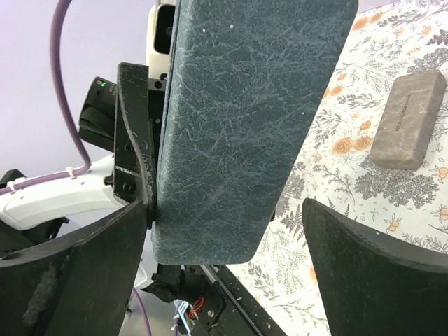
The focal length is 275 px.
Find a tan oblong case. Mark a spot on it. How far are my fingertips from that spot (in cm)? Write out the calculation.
Where the fingertips would meet: pixel (224, 206), depth ~ 14.9 cm
Tan oblong case: pixel (409, 119), depth ~ 40.9 cm
Forward = object depth - fingertip depth = 40.9 - 14.9 = 26.0 cm
Right of the fingertips ~ 27.7 cm
Down from the fingertips ~ -9.7 cm
Straight-line distance = sqrt(forward**2 + right**2 + down**2) = sqrt(26.0**2 + 27.7**2 + (-9.7)**2) = 39.2 cm
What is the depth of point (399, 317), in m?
0.067
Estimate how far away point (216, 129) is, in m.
0.121
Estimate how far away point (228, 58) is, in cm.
10.6
